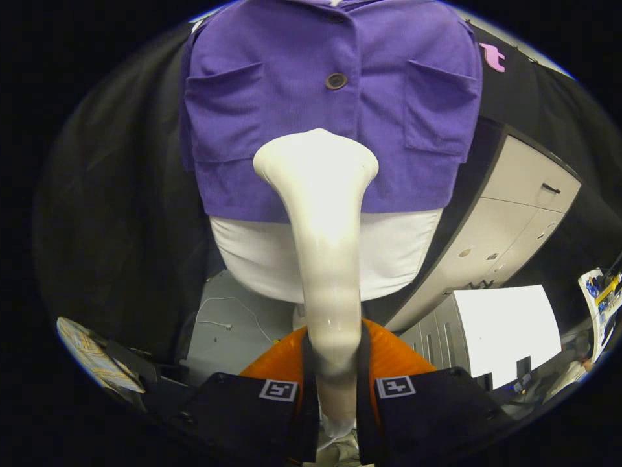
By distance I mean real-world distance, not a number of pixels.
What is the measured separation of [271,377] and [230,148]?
0.830 feet

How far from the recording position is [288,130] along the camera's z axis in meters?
0.21

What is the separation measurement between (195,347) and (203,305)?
318 mm

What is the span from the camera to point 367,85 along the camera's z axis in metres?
0.17

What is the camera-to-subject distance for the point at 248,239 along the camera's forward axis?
31.4cm

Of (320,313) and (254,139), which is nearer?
(320,313)

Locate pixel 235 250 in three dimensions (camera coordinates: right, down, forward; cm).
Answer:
(-12.4, 3.0, 33.1)

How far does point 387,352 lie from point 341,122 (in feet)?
0.76

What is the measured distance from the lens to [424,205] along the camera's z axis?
25.9 cm

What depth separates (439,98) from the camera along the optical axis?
0.16 metres

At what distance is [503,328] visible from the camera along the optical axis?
38.1cm

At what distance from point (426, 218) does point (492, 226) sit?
10.01 inches

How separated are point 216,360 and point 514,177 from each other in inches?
58.56

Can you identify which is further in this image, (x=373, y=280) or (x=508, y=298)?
(x=508, y=298)

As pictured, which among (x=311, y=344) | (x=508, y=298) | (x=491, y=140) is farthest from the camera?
(x=508, y=298)

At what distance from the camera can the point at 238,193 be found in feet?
0.86

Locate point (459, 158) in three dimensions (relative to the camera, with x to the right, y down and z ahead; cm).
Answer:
(19.5, -12.0, 21.8)

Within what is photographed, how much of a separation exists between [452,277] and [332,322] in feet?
1.90

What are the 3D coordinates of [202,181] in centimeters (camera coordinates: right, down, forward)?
(-15.2, -8.2, 25.9)

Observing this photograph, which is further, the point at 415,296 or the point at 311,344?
the point at 415,296

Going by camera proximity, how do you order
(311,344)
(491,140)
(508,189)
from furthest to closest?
(508,189) → (491,140) → (311,344)

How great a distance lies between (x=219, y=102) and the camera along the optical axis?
7.21 inches

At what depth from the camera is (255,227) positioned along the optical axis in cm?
30.0
